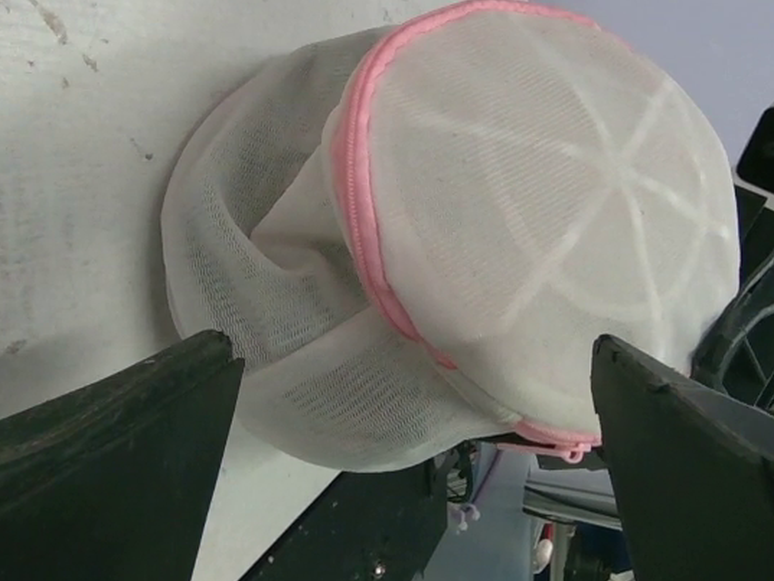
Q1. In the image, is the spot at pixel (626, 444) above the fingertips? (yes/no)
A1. No.

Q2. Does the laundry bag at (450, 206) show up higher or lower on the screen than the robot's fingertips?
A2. Higher.

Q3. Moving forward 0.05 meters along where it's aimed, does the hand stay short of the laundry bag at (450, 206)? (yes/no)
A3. No.

